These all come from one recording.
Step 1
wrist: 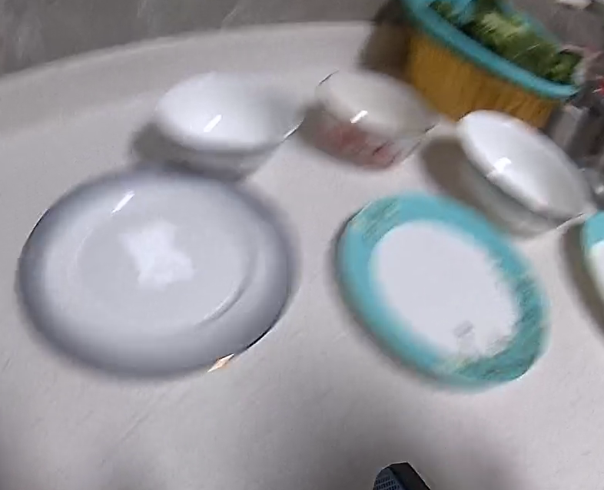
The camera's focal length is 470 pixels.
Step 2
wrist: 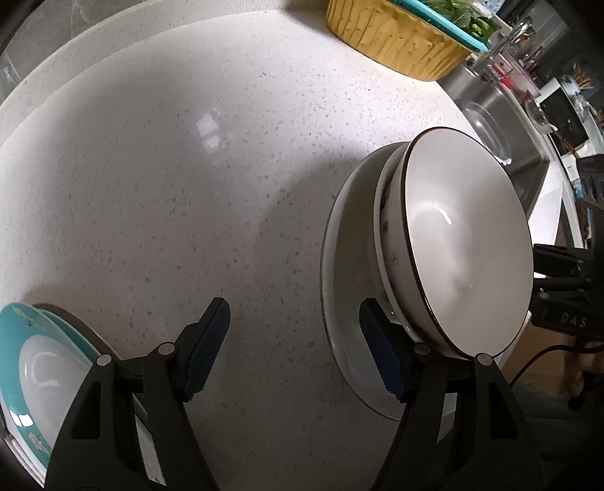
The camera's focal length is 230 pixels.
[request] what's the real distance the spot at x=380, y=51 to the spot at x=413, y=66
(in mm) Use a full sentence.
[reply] The distance separating the spot at x=380, y=51 and the spot at x=413, y=66 is roughly 53 millimetres.
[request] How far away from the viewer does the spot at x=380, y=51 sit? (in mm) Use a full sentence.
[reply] From where the picture was taken, the spot at x=380, y=51 is about 216 millimetres away.
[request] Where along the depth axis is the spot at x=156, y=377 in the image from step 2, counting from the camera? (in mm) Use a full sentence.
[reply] The camera sees the spot at x=156, y=377 in the image from step 2 at a depth of 55 millimetres.
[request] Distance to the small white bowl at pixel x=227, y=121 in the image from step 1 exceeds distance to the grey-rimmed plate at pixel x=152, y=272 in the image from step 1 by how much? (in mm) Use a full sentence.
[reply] Relative to the camera, the small white bowl at pixel x=227, y=121 in the image from step 1 is deeper than the grey-rimmed plate at pixel x=152, y=272 in the image from step 1 by 142 millimetres.
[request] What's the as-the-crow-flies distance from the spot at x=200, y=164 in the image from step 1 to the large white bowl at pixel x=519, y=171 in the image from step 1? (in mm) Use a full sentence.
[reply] The straight-line distance between the spot at x=200, y=164 in the image from step 1 and the large white bowl at pixel x=519, y=171 in the image from step 1 is 371 millimetres.
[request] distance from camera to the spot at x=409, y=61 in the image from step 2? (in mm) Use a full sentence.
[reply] The estimated depth of the spot at x=409, y=61 in the image from step 2 from the camera is 213 millimetres.
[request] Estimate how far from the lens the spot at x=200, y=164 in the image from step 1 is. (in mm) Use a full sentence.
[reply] Looking through the camera, the spot at x=200, y=164 in the image from step 1 is about 422 millimetres away.
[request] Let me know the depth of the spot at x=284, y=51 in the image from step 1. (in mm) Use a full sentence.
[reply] The depth of the spot at x=284, y=51 in the image from step 1 is 557 millimetres.
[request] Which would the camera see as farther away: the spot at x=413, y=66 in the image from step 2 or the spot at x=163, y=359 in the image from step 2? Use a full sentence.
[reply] Of the spot at x=413, y=66 in the image from step 2 and the spot at x=163, y=359 in the image from step 2, the one sitting further away is the spot at x=413, y=66 in the image from step 2.
